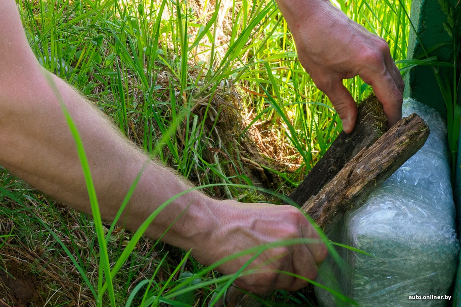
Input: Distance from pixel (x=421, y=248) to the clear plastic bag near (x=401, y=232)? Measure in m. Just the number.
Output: 0.024
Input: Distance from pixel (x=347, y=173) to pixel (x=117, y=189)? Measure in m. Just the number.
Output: 0.227
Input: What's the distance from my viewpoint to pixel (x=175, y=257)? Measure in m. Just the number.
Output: 0.792
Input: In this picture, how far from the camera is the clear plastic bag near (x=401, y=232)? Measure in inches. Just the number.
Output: 24.9
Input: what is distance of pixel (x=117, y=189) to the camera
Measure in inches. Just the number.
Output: 22.6
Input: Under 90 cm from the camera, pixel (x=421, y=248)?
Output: yes
